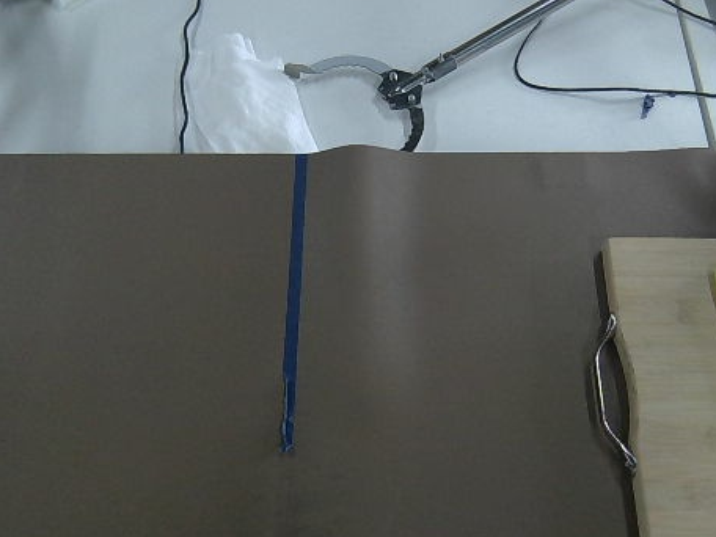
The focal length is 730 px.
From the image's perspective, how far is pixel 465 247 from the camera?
0.576 meters

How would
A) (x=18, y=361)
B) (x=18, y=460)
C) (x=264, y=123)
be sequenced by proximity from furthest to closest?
(x=264, y=123)
(x=18, y=361)
(x=18, y=460)

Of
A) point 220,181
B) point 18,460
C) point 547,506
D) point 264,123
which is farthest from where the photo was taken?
point 264,123

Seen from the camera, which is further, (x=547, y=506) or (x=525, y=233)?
(x=525, y=233)

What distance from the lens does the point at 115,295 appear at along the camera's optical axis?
0.571 m

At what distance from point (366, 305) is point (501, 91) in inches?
13.91

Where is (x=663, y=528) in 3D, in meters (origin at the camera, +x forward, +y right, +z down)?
(0.453, 0.196, 0.167)

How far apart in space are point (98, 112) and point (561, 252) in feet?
1.660

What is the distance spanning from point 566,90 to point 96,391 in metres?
0.561

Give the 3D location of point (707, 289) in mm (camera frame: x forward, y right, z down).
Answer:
(531, 260, 16)

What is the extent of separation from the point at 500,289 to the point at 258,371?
0.192 metres

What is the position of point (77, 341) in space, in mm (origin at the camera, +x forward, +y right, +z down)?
(555, -208, 55)

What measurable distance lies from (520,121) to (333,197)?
0.272 meters

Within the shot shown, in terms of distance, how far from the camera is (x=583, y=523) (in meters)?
0.473

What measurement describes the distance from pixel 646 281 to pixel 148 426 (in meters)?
0.378

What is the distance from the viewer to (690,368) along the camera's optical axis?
503 mm

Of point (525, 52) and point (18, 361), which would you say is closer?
point (18, 361)

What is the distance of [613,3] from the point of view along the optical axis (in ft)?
2.774

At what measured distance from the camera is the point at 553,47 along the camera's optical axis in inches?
32.19

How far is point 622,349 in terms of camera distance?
20.39 inches

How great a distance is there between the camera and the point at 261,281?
0.571 meters

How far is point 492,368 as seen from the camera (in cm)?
52.8

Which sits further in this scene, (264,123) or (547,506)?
(264,123)
